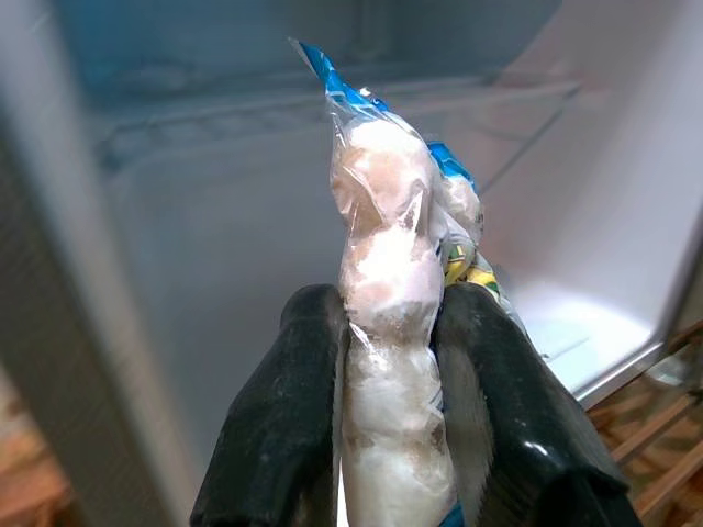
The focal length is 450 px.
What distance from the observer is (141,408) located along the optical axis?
133mm

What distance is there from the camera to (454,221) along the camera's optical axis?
111 millimetres

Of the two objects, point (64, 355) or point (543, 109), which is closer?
point (64, 355)

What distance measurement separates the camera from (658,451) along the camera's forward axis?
1.079ft

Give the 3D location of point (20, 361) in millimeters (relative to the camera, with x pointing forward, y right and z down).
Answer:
(112, -85, 24)

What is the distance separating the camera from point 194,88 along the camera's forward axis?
12.74 inches

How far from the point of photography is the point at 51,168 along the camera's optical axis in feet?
0.31

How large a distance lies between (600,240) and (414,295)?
14.40 inches

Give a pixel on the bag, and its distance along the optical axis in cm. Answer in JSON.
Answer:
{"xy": [391, 329], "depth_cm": 8.4}

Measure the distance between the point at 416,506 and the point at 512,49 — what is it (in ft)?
1.36

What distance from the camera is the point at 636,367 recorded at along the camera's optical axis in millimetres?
361

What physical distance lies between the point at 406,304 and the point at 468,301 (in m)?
0.01

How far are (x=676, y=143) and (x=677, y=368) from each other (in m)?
0.19

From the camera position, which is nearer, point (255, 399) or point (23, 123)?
point (255, 399)

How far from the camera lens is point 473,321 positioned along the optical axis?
0.08 metres

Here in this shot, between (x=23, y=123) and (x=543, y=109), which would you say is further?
(x=543, y=109)

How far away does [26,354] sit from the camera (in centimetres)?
11.1

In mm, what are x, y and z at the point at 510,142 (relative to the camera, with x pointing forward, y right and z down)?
(421, 145, -117)
